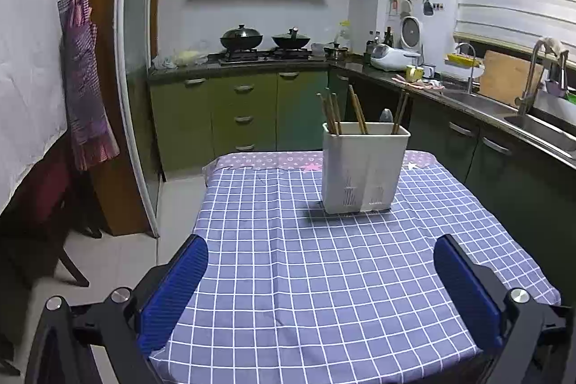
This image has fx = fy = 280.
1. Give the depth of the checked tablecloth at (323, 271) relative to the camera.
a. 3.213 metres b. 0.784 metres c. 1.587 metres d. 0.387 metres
d
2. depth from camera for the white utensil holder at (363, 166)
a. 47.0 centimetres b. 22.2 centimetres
a
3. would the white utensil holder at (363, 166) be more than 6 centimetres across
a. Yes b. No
a
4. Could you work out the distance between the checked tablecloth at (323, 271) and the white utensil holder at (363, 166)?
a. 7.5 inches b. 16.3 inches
a
